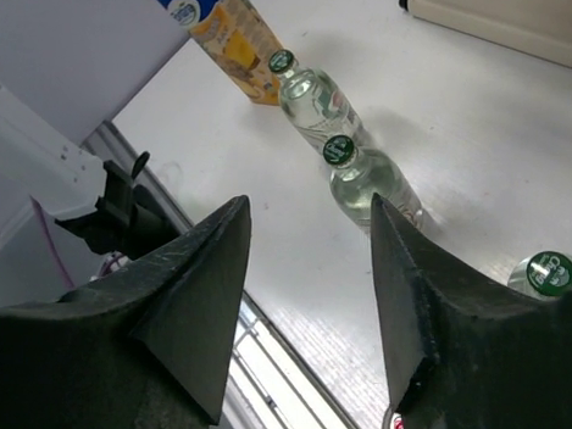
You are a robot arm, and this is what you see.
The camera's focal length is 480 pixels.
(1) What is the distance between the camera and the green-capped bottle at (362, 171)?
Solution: Looks like 0.393 meters.
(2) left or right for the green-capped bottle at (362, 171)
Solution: Hmm, right.
